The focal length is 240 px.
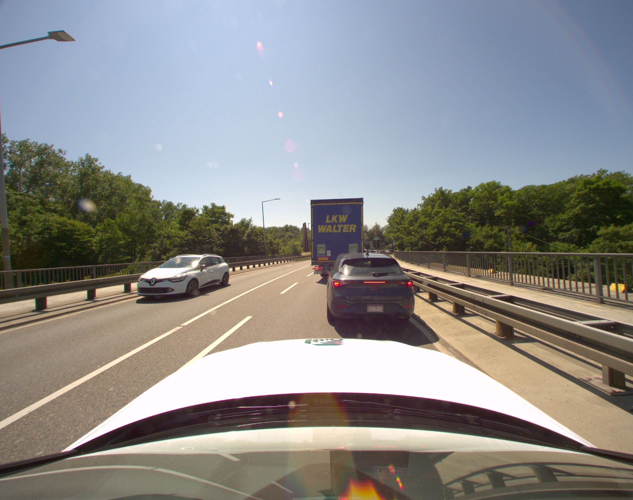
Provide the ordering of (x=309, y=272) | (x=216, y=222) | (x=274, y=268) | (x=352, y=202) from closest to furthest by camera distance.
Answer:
(x=352, y=202) < (x=309, y=272) < (x=274, y=268) < (x=216, y=222)

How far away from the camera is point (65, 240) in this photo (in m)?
35.7

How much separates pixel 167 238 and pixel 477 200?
77.3m

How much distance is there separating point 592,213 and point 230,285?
67.6 m

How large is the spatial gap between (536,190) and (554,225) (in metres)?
10.8

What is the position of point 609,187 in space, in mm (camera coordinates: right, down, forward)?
(55461, -11692, 43867)

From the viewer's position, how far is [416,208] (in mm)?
55106

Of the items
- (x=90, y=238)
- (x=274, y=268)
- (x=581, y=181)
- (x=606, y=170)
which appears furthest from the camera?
(x=606, y=170)

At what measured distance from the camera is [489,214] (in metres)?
58.5

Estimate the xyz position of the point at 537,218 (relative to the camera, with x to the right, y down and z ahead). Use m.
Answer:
(53.86, -7.50, 56.83)

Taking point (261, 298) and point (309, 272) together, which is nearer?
point (261, 298)

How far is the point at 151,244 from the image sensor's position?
3816cm

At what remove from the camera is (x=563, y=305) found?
15.3 ft

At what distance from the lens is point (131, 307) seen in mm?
6887

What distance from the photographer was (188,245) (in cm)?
2944

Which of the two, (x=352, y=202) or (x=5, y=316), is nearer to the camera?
(x=5, y=316)

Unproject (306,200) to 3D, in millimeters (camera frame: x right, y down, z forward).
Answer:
(-472, -2435, 11798)

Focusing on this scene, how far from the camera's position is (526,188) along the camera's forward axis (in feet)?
186

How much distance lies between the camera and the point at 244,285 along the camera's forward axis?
35.3 ft

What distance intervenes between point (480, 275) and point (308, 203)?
7.87 m

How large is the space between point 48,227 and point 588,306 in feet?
168

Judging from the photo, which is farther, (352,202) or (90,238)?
(90,238)

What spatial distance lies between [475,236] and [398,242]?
1404cm
